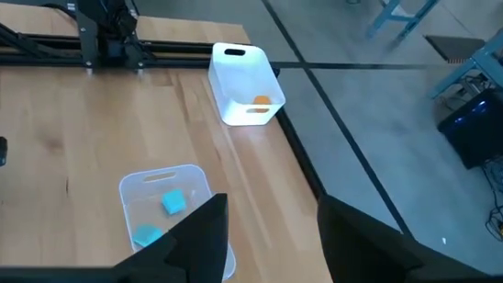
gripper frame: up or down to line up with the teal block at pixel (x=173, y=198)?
down
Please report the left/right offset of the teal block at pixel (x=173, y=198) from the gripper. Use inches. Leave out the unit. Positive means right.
-5.2
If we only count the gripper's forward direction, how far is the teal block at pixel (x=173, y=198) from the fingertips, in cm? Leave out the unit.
37.1
